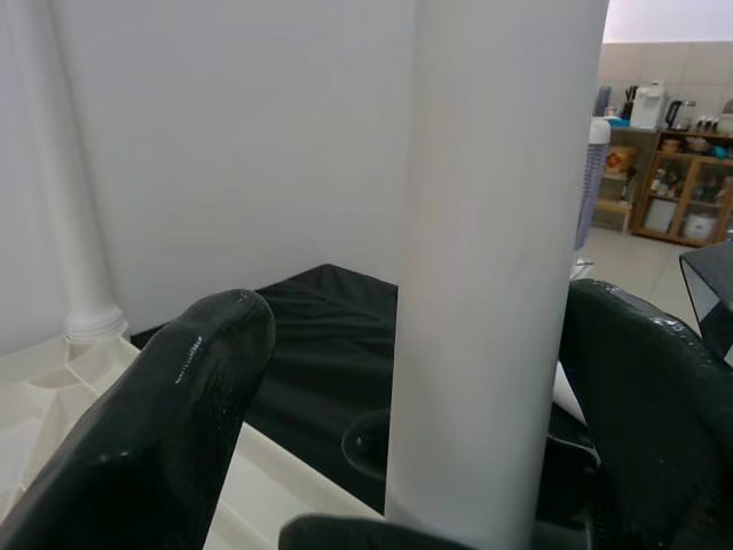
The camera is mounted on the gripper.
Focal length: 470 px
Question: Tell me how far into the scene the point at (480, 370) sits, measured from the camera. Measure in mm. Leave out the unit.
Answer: 80

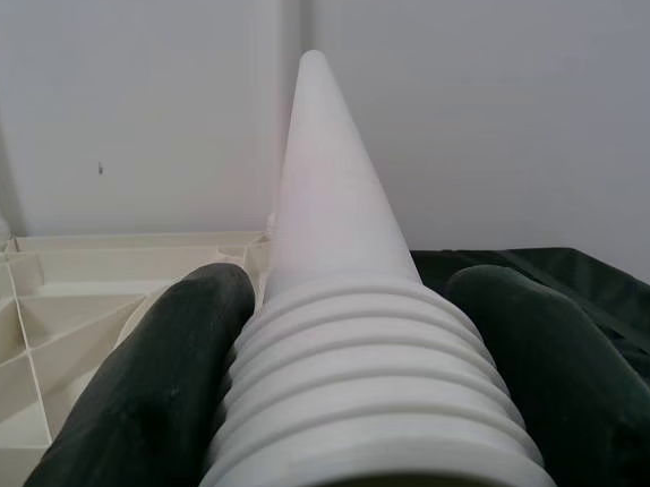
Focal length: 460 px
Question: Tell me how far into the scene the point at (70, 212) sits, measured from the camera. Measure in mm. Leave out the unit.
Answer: 487

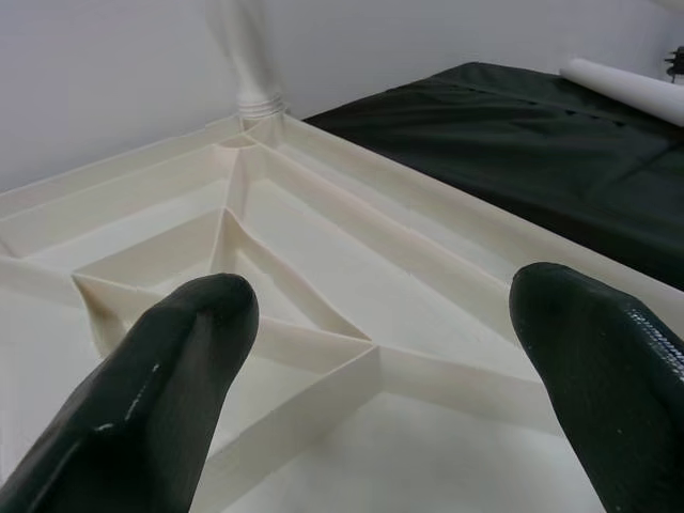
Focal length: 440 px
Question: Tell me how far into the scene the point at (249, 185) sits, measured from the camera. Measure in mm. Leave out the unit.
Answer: 360

